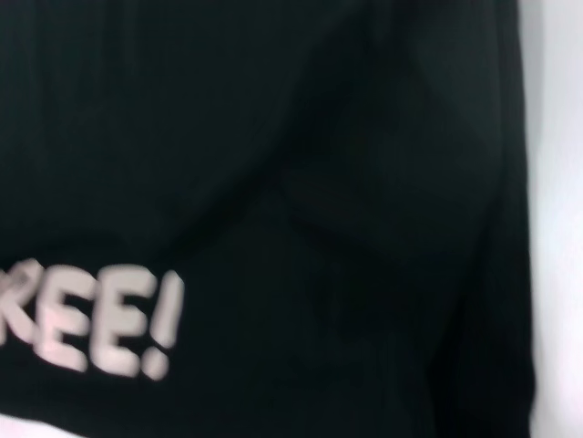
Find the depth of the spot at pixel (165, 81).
~34 cm.
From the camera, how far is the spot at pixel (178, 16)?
~34 cm.
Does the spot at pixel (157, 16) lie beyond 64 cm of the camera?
No.
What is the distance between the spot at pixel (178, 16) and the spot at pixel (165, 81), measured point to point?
~4 cm.
